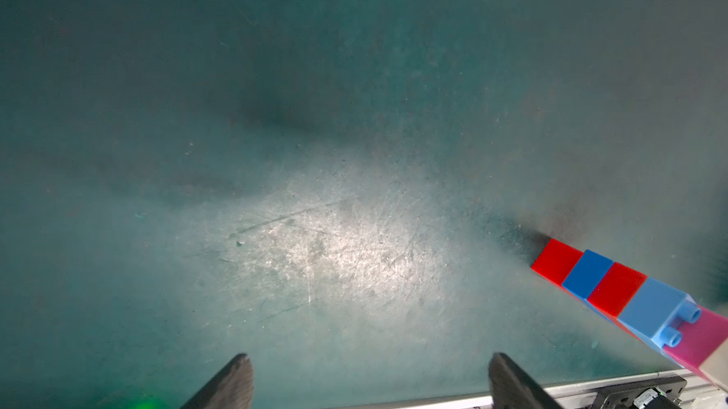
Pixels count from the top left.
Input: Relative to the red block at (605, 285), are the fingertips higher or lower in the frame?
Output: lower
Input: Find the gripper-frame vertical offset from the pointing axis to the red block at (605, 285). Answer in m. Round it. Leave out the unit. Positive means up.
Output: -0.03
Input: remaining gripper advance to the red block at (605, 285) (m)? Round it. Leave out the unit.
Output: 0.08
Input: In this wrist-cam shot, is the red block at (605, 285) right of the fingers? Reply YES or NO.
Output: YES
